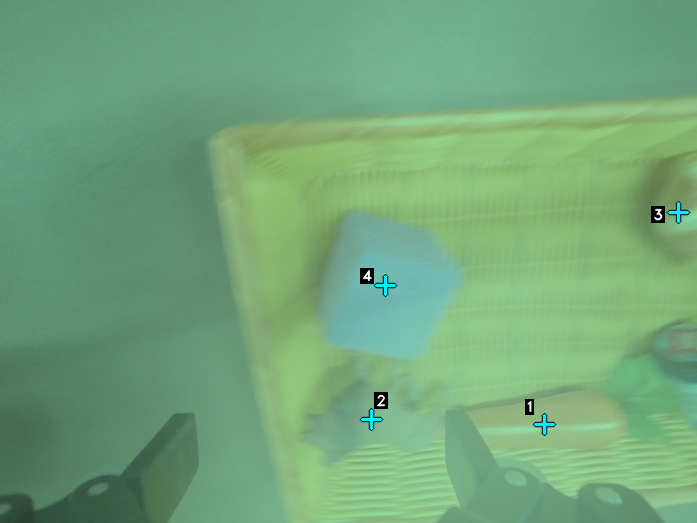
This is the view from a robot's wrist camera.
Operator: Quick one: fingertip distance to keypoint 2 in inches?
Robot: 4.9 in away.
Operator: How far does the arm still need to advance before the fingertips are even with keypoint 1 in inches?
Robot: Keypoint 1 is 5.8 in ahead.
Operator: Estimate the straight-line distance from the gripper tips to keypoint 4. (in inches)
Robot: roughly 3.3 in
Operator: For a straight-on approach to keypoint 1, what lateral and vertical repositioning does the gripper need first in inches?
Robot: Jog 6.3 in to the right and 3.2 in down.
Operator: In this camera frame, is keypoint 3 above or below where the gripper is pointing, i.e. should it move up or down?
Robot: Go up to aim at keypoint 3.
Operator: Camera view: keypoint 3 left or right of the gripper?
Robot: Right, that's it.
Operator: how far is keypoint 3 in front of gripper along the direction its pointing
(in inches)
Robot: I'd say 4.1 in.
